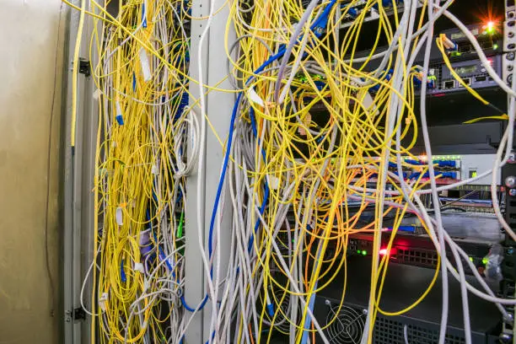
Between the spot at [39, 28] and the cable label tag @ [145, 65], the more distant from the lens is the spot at [39, 28].
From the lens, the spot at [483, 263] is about 41 cm away.
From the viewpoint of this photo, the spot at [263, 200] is 50 cm away.
